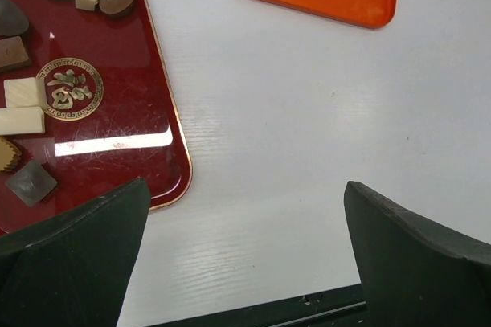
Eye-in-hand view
(1) Placing a thin print of this photo face up on a lightbox and looking down, which side would the chocolate at <2, 55> appear on: left or right?
Solution: left
(2) Seen through the back of a slide of this image, which side holds the chocolate at <2, 55>, right or left?
Solution: right
(3) Which edge of the photo, right or left, is the red tray at <108, 148> farther from?
Solution: right
